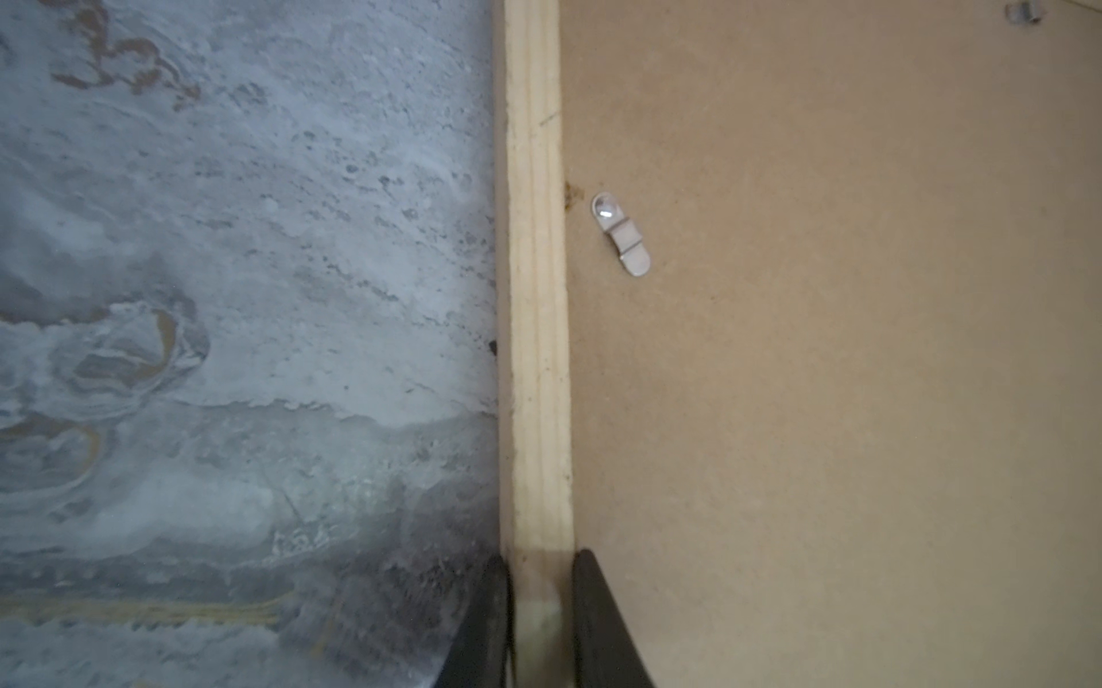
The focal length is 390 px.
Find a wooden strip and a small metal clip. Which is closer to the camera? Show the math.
Wooden strip: pixel (534, 354), depth ≈ 8.1 cm
Small metal clip: pixel (617, 225), depth ≈ 10.6 cm
Compare the depths: 8.1 < 10.6
Closer to the camera: wooden strip
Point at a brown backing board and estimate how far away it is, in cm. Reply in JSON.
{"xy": [839, 380], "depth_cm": 12.3}
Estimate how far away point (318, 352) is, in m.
0.096
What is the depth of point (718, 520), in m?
0.110
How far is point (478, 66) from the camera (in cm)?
11.1
